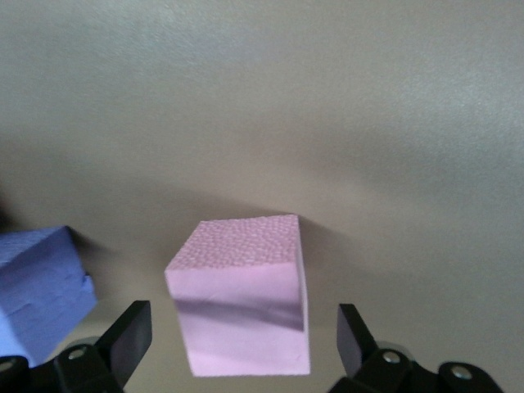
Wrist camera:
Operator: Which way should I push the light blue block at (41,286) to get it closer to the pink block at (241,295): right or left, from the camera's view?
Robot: Right
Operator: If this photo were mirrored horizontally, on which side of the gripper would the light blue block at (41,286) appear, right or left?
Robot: Right
